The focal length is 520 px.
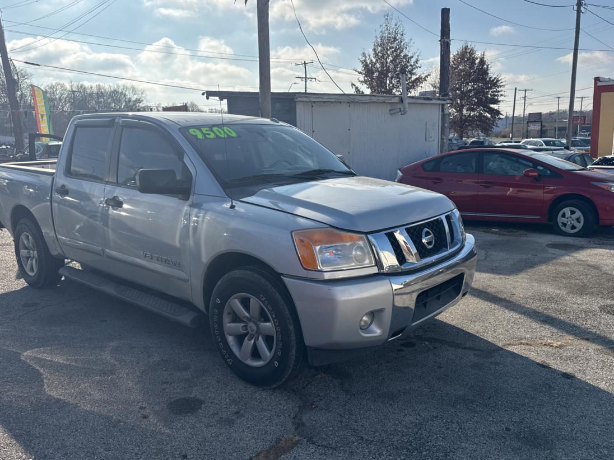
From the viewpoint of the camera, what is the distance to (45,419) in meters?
3.19

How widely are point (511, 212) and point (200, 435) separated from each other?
298 inches

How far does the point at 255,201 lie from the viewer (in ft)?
11.8

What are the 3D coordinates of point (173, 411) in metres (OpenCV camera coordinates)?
(-0.85, 1.16, 3.31)

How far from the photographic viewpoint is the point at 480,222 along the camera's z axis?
33.5ft

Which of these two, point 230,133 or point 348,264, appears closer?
point 348,264

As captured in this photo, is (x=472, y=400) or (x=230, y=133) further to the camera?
(x=230, y=133)

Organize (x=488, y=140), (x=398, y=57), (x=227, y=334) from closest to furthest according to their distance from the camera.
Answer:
(x=227, y=334) → (x=398, y=57) → (x=488, y=140)

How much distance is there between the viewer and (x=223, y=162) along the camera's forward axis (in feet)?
13.3

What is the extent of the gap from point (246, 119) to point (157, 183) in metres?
1.42

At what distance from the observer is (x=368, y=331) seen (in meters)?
3.21

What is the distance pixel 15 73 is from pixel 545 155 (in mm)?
61888

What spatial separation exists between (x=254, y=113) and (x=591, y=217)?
30.3 feet

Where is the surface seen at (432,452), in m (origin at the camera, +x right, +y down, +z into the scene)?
(0.68, 1.20, 2.85)

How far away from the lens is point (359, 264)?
323 centimetres

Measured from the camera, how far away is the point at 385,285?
3206 mm

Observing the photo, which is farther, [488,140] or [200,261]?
[488,140]

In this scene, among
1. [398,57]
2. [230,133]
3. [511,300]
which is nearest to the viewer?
[230,133]

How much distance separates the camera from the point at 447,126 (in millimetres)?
18066

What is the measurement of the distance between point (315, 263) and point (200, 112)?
2.51 m

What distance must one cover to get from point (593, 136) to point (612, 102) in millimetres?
1753

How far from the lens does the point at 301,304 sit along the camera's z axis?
10.5 ft

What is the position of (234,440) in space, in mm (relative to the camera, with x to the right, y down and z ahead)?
(-416, 1209, 2986)
